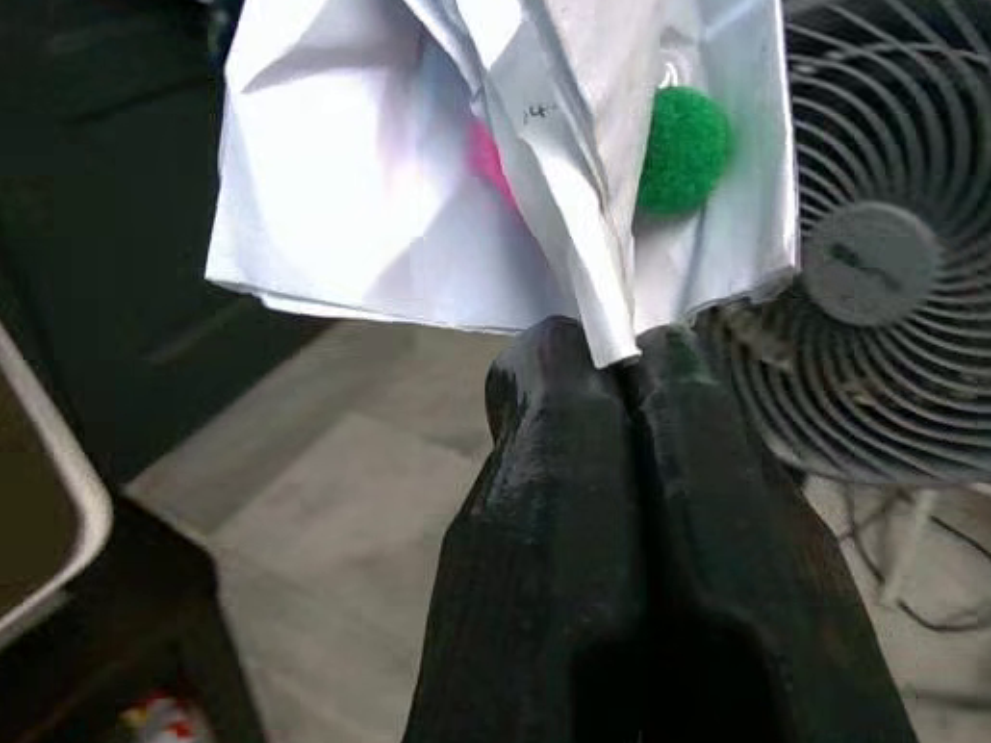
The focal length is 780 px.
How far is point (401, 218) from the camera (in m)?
0.118
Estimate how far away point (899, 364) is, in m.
0.394
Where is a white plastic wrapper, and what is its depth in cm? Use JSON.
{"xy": [620, 0], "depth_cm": 10.4}
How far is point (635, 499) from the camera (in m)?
0.066
